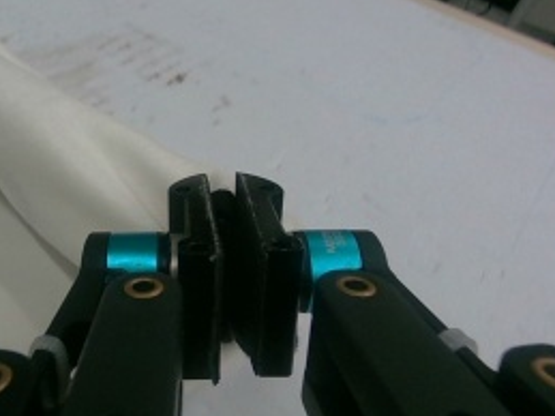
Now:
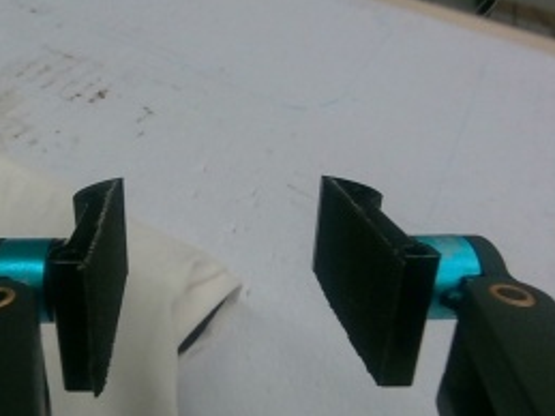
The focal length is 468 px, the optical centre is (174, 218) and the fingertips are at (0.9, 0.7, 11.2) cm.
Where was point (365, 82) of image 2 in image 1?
[451, 104]
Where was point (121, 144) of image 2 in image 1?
[195, 130]
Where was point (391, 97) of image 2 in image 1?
[478, 123]
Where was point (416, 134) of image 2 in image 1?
[503, 164]
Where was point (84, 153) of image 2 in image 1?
[158, 132]
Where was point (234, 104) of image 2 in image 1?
[314, 106]
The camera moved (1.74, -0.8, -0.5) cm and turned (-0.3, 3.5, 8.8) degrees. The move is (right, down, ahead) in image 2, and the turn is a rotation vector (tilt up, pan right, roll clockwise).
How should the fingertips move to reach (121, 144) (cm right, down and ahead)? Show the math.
In image 1: (195, 130)
Lens distortion: small
With the camera's turn undone = (195, 130) rotated by (0.3, -3.5, -8.8) degrees = (153, 127)
Parallax in x = 153 - 121 = 32 px
Pixels from centre = 153 - 174 = -21 px
Depth = (focal length * move right - pixels from centre * move ahead) / parallax = (468 * 1.74 - (-21) * (-0.5)) / 32 = (814.32 - 10.5) / 32 = 803.82 / 32 = 25.1 cm
Right of the camera = (x - centre x) * depth / focal length = (121 - 174) * 25.1 / 468 = -2.8 cm
Down from the camera = (y - centre y) * depth / focal length = (144 - 218) * 25.1 / 468 = -4.0 cm
From the fingertips = (right, down, depth) - fingertips = (-2.8, -4.0, 25.1) - (0.9, 0.7, 11.2) = (-3.7, -4.7, 13.9) cm
Would closing now pinch that exact spot? no
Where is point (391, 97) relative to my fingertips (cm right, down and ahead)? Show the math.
In image 1: (478, 123)
Lens distortion: small
With the camera's turn undone = (478, 123) rotated by (0.3, -3.5, -8.8) degrees = (422, 82)
Parallax in x = 422 - 391 = 31 px
Pixels from centre = 422 - 174 = 248 px
Depth = (focal length * move right - pixels from centre * move ahead) / parallax = (468 * 1.74 - 248 * (-0.5)) / 31 = (814.32 - (-124)) / 31 = 938.32 / 31 = 30.3 cm
Right of the camera = (x - centre x) * depth / focal length = (391 - 174) * 30.3 / 468 = 14.0 cm
Down from the camera = (y - centre y) * depth / focal length = (97 - 218) * 30.3 / 468 = -7.8 cm
From the fingertips = (right, down, depth) - fingertips = (14.0, -7.8, 30.3) - (0.9, 0.7, 11.2) = (13.1, -8.5, 19.1) cm
Would closing now pinch that exact spot? no
